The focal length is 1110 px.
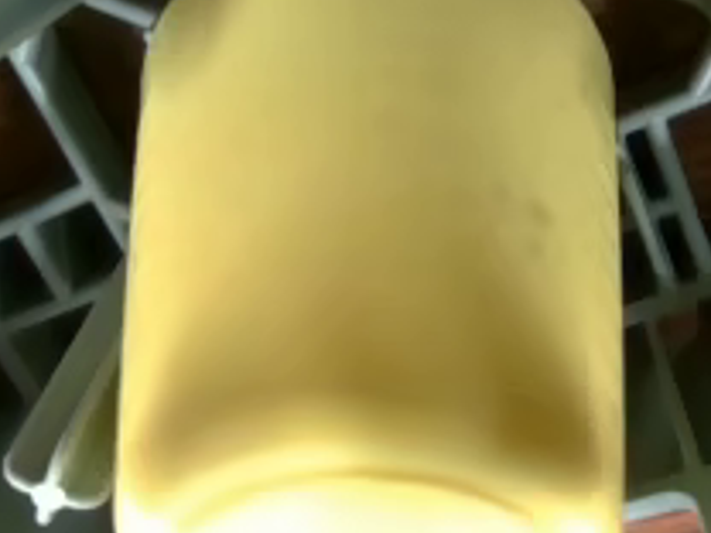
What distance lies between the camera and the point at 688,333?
0.674 feet

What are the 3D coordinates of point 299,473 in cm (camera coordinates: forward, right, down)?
(11.7, -0.6, 2.2)

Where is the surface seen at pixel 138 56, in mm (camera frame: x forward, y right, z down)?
(207, -41, -39)

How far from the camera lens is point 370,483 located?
11.6cm

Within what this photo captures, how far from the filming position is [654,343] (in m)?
0.20

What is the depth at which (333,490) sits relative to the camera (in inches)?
4.60

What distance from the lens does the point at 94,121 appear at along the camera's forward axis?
0.686 feet

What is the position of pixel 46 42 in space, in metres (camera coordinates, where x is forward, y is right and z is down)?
(0.199, -0.056, -0.040)

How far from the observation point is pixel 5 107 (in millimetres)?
215

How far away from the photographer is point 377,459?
11.6cm

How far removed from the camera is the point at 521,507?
4.69 inches

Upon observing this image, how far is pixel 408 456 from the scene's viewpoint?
0.12m
